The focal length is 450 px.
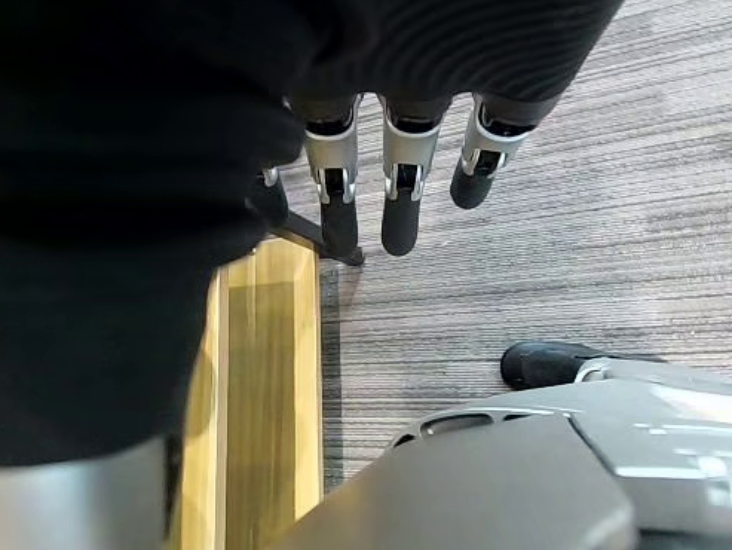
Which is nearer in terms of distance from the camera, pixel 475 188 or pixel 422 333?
pixel 475 188

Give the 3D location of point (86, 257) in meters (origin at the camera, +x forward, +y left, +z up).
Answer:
(0.041, 0.025, 0.002)

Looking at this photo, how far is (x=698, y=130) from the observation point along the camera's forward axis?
1.535ft

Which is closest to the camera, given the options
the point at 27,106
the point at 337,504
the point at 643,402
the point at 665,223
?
the point at 27,106

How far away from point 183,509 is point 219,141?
39.0 centimetres

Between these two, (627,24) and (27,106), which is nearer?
(27,106)

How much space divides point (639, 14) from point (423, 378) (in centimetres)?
49.7

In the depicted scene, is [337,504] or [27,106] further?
[337,504]

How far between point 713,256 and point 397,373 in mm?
369

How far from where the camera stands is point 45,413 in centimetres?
4.3

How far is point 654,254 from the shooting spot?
0.474 meters

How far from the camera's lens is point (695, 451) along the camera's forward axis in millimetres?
90

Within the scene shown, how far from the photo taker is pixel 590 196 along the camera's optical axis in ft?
1.654

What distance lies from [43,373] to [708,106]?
2.008 feet

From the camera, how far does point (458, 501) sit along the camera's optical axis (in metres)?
0.065

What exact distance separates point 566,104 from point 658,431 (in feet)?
1.659

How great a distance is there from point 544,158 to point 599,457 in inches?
20.06

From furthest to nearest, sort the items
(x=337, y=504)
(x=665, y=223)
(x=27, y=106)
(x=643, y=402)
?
(x=665, y=223), (x=643, y=402), (x=337, y=504), (x=27, y=106)

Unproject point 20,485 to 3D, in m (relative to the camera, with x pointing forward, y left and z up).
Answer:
(0.042, 0.032, -0.019)

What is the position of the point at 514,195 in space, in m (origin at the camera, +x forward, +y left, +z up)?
(0.535, -0.180, 0.097)

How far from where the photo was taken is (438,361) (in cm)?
55.0

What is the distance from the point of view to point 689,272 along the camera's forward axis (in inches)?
18.16

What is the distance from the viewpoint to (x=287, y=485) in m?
0.509
